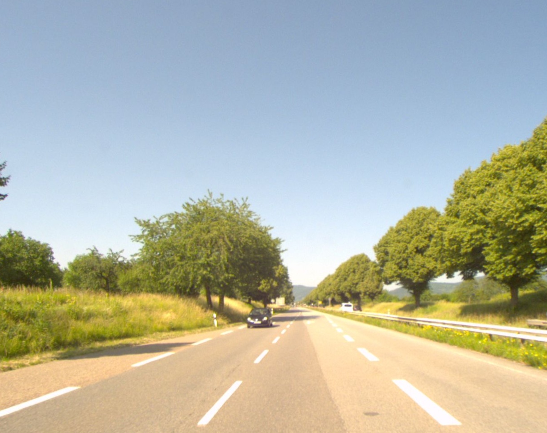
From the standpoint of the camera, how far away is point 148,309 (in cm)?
2659

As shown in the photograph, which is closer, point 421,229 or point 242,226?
point 242,226

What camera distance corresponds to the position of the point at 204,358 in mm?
12601

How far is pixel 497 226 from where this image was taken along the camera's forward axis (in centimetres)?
3239

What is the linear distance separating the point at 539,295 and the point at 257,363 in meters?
47.5

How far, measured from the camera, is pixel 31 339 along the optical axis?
14729 mm

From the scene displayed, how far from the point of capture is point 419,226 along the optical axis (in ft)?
220

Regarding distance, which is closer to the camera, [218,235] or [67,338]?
[67,338]

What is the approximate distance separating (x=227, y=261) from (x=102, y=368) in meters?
22.9

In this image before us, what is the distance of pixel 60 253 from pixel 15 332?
66750 millimetres

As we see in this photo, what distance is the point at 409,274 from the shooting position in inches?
2528

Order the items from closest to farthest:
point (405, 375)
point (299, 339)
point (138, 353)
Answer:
point (405, 375) → point (138, 353) → point (299, 339)

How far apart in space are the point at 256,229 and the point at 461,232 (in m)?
18.7

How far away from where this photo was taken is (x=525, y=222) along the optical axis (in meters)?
28.4

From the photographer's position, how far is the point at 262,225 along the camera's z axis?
40.2 m

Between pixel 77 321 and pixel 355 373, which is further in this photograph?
pixel 77 321

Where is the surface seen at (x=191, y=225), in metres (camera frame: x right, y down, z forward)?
(-7.45, 1.01, 38.86)

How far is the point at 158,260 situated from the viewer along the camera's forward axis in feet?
115

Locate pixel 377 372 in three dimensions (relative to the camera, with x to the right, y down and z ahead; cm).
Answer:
(245, 361, 893)

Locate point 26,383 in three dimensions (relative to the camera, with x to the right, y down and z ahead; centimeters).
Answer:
(-579, 390, 939)

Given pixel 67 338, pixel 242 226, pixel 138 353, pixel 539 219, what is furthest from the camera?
pixel 242 226

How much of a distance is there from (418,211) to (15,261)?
62942mm

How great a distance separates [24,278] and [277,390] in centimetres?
7625
